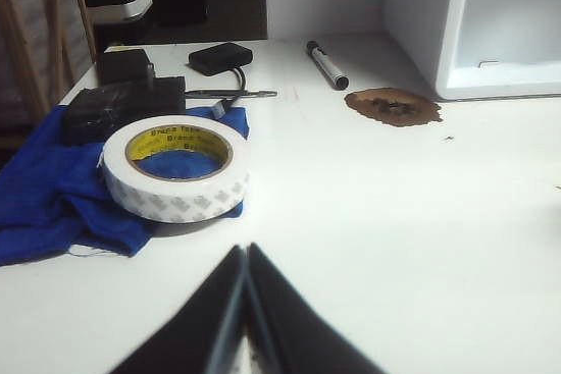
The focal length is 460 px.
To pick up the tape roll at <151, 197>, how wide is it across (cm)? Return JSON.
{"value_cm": 10.8}
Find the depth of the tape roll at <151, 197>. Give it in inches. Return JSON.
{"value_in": 12.7}
